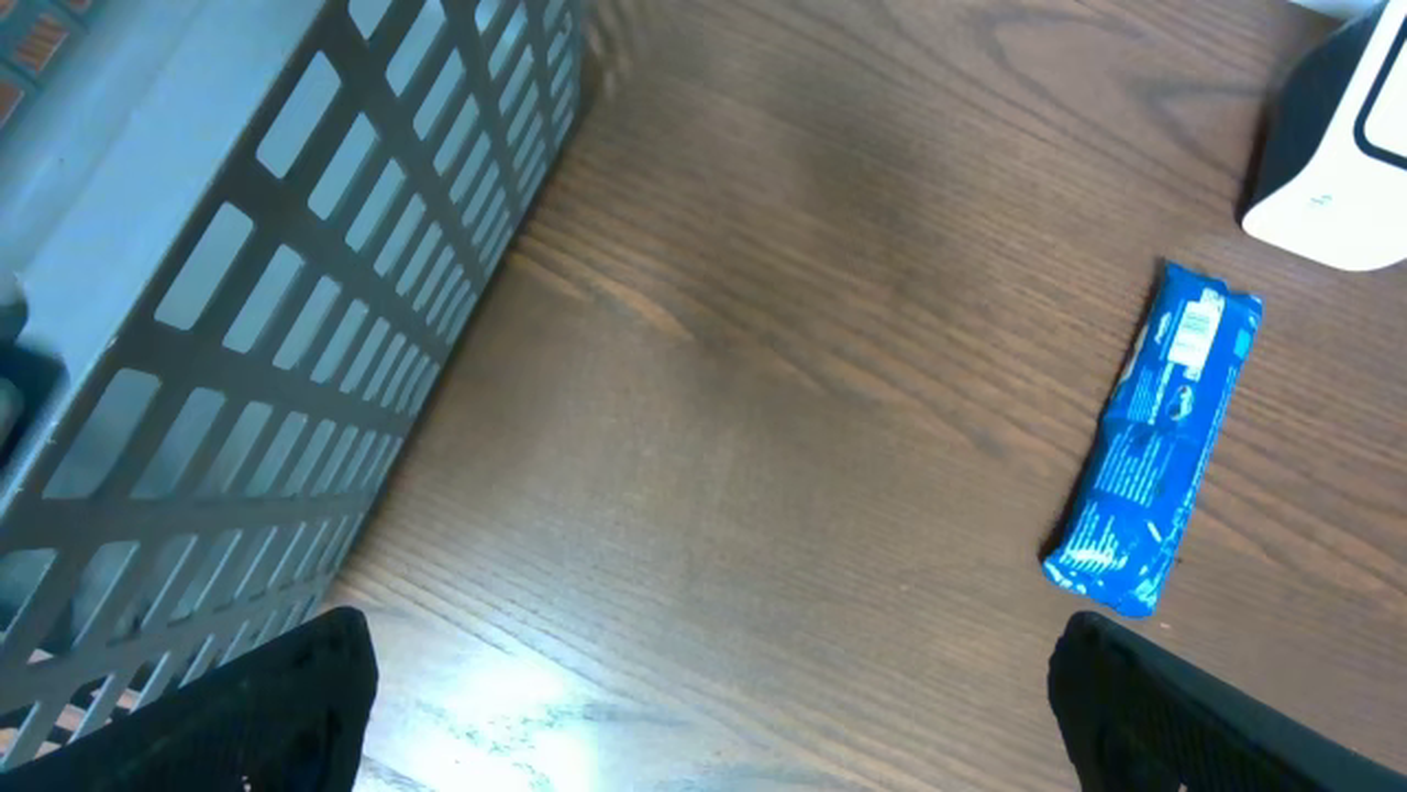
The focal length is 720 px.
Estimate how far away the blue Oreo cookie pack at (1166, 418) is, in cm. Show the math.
Physical span ≈ 18.6 cm
Opposite edges: (1093, 599), (1222, 281)
Span in pixels = sqrt((1222 - 1093)^2 + (599 - 281)^2) = 343 px
Distance from the camera = focal length * physical span / span in pixels = 720 * 18.6 / 343 = 39.0 cm
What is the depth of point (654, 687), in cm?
35.5
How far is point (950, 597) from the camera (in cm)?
37.5
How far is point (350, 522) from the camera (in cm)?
30.1
